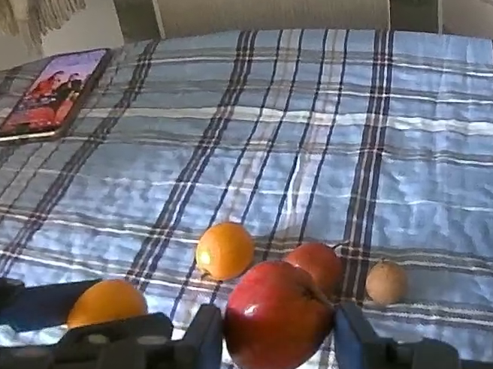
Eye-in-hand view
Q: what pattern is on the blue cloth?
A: plaid with dark and pale stripes
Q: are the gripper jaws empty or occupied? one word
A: occupied
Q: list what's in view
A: Two orange fruits, two red fruits, a small brown round item, a flat rectangular item with a colorful picture, a blue cloth and a dark gripper.
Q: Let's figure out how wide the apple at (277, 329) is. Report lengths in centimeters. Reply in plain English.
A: roughly 2.9 centimeters
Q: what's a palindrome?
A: It's a word or phrase that reads the same forwards and backwards, like "level".
